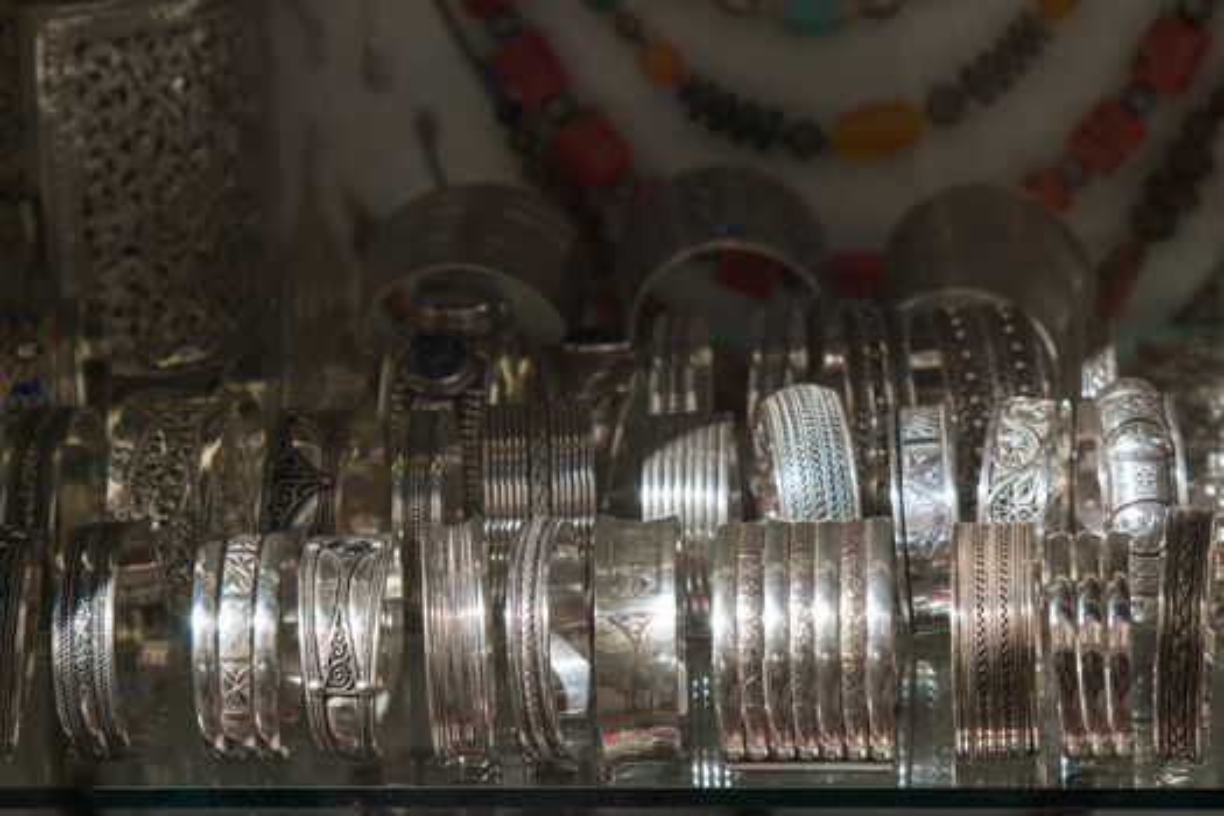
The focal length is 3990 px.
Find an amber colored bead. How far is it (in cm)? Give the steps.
Location: (877, 129)
Opposite edges: (833, 141), (922, 120)
Size in the image = sqrt((922 - 833)^2 + (141 - 120)^2) = 91 px
True size ≈ 2.9 cm
Distance = focal length * true size / size in the image = 3990 * 2.9 / 91 = 127.2 cm
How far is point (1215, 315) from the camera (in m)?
1.271
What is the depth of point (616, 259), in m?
1.283
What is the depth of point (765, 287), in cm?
128.1
